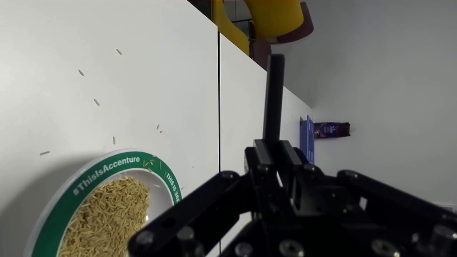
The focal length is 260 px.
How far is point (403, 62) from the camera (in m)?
1.540
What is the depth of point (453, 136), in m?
1.399
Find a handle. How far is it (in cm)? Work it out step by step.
Pixel: (274, 98)
Edge pixels: (270, 142), (277, 54)
Size in pixels = √((277 − 270)² + (142 − 54)²) = 88 px
Real size ≈ 5.4 cm
Distance = focal length × real size ÷ size in pixels = 260 × 5.4 ÷ 88 = 16.0 cm
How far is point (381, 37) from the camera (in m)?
1.612
